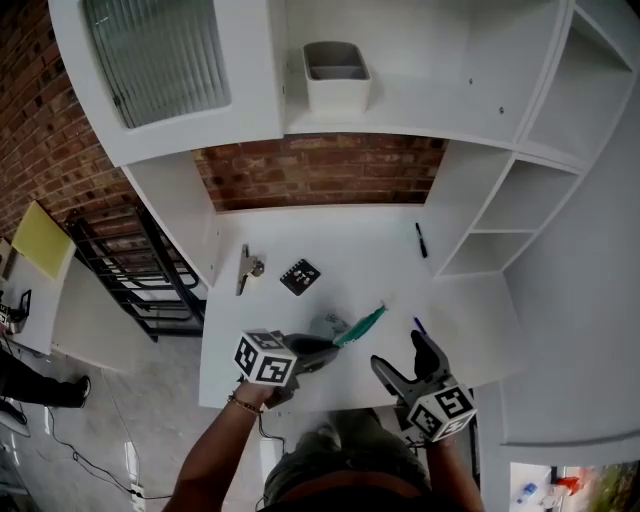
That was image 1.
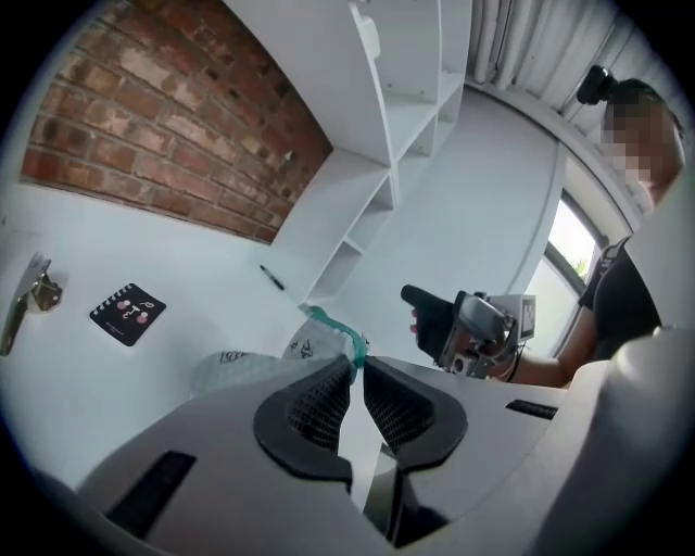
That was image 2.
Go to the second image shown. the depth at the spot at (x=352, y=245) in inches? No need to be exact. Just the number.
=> 22
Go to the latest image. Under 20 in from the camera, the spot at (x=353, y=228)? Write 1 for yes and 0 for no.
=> 0
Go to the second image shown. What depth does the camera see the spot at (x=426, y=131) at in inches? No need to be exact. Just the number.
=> 20
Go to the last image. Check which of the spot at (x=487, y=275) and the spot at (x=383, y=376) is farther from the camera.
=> spot at (x=487, y=275)
